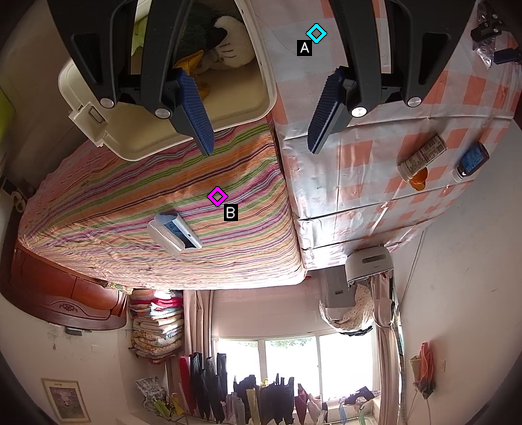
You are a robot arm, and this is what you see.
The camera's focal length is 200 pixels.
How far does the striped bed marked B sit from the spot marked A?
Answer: approx 26.9 cm
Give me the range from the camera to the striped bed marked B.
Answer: That's 32.3 cm.
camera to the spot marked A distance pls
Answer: Around 12.2 cm.
